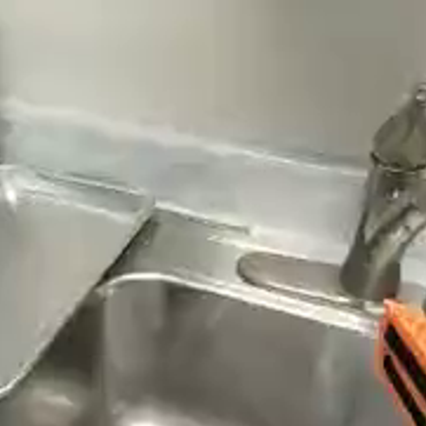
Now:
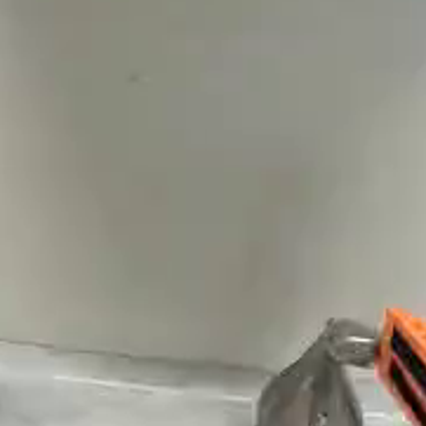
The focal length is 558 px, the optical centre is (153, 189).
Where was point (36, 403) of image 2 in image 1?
[229, 169]
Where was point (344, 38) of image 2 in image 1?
out of view
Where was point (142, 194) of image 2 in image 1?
[320, 30]
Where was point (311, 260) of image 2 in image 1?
[422, 80]
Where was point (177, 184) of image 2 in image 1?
[343, 25]
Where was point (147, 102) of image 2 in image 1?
out of view
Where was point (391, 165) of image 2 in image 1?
out of view
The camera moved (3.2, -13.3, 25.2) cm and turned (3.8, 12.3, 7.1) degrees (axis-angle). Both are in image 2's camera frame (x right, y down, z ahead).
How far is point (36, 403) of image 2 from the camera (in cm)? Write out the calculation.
Match in image 1: (229, 169)
Lens distortion: small
Without the rotation = (229, 169) rotated by (-3.8, -12.3, -7.1) degrees = (108, 204)
Parallax in y = 204 - 403 = -199 px
Pixels from centre = 204 - 189 = 15 px
Depth = (focal length × move down - pixels from centre × move ahead) / parallax = (558 × (-13.3) - 15 × 25.2) / (-199) = (-7421.4 - 378) / (-199) = -7799.4 / (-199) = 39.2 cm
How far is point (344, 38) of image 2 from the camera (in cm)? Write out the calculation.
Match in image 1: out of view, so can't triangulate
Depth by eye ≈ 26.7 cm
